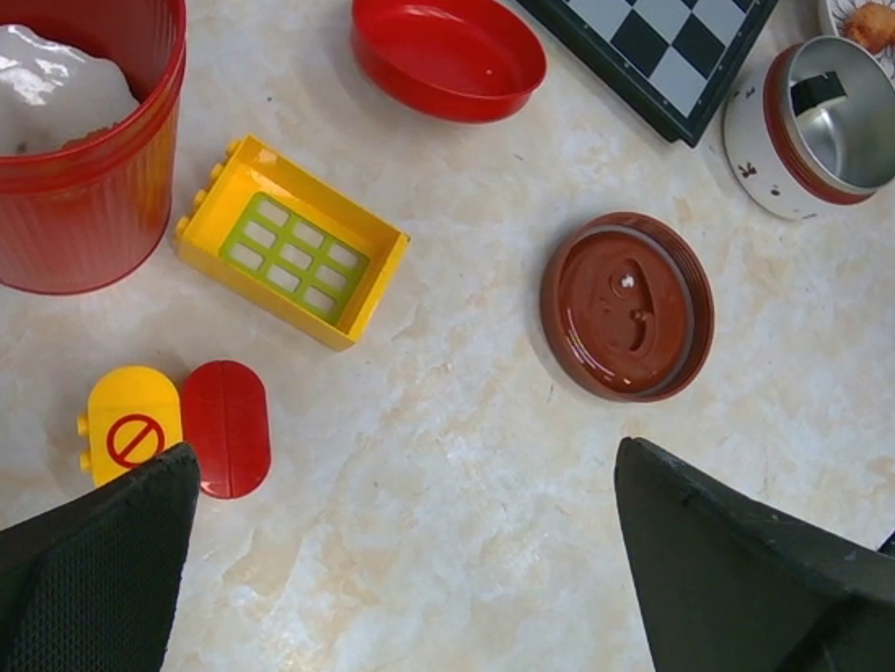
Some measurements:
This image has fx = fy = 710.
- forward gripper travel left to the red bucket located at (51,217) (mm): 107
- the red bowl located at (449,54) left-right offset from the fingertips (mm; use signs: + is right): +22
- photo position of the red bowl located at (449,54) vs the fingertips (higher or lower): higher
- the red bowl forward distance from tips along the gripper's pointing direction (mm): 326
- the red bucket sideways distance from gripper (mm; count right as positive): -121
